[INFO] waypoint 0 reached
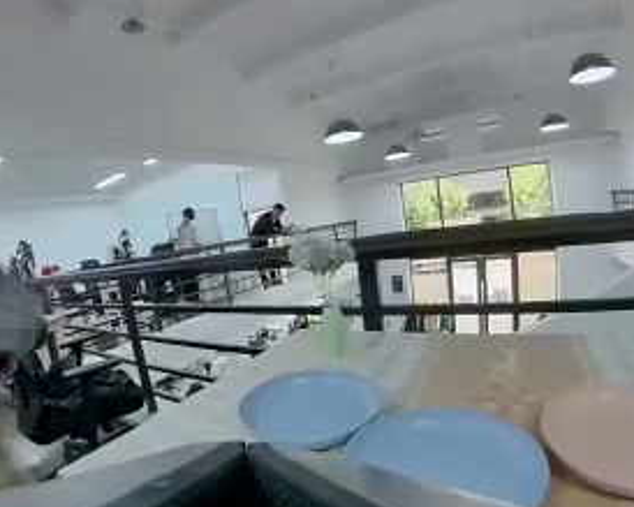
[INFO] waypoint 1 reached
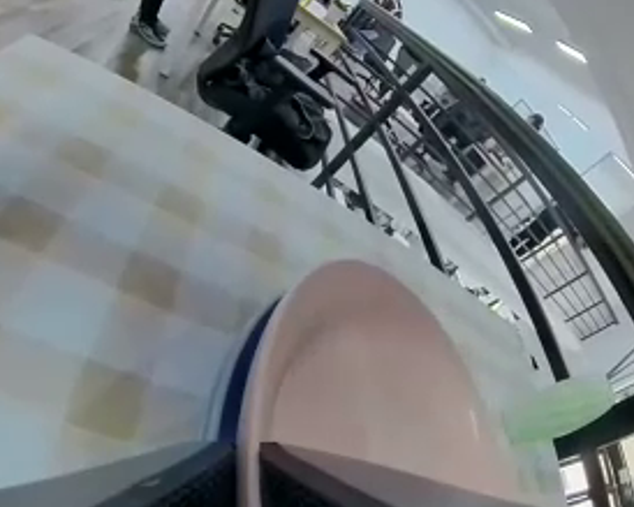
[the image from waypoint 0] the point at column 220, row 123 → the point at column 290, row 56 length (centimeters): 130
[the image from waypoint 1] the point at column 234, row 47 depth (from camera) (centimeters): 108
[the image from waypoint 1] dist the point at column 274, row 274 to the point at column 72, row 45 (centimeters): 205
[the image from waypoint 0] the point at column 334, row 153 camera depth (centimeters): 658
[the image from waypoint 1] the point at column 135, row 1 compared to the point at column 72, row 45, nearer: point at column 72, row 45
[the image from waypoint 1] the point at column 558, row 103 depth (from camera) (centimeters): 402
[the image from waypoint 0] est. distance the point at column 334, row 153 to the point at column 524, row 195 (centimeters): 339
